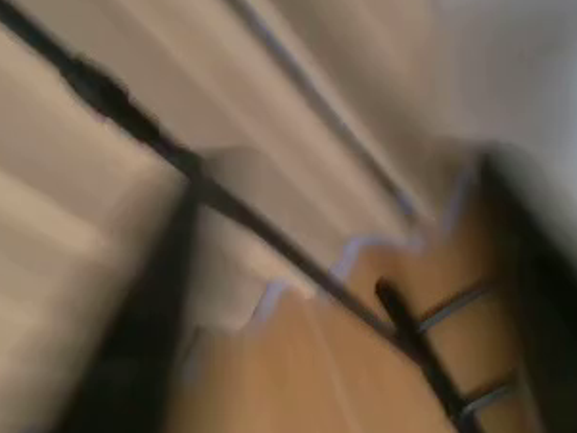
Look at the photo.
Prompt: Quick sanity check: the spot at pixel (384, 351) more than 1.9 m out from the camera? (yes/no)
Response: no

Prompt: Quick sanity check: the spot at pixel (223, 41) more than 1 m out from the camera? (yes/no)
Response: no

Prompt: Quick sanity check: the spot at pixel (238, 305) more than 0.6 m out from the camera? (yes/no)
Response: yes

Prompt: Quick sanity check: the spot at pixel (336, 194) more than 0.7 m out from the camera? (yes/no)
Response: yes

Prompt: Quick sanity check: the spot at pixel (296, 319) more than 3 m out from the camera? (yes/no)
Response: no

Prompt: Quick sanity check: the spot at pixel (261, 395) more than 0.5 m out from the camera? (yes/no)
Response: yes

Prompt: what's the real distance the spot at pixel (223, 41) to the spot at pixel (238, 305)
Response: 0.67 m

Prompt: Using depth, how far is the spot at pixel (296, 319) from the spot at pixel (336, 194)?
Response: 0.33 m

